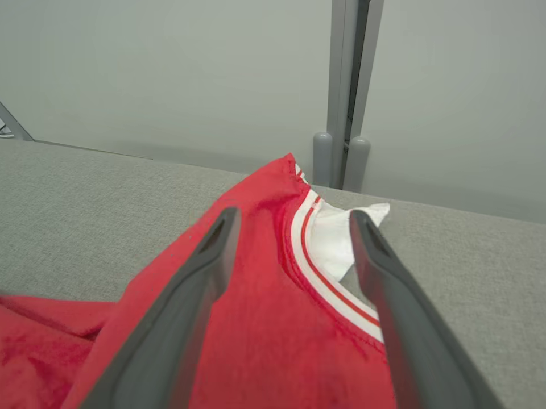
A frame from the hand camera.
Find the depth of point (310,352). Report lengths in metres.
0.17 metres
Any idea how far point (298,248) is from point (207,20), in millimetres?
412 millimetres
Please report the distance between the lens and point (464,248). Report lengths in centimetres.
22 centimetres
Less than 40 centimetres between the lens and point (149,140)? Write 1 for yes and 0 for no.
0
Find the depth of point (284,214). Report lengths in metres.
0.22 metres
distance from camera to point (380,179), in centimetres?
55 centimetres
